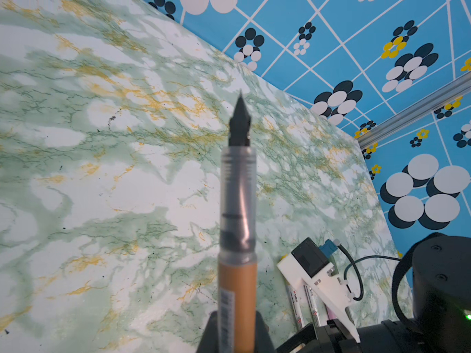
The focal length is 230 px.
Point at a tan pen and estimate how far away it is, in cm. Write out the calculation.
Pixel: (236, 259)
Opposite edges: (219, 253), (255, 253)
Size in pixels = 255 - 219 = 36 px
Actual size ≈ 1.0 cm
Distance = focal length · actual size / size in pixels = 230 · 1.0 / 36 = 6.4 cm
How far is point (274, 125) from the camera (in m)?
0.514
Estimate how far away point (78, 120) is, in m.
0.258
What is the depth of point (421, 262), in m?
0.169
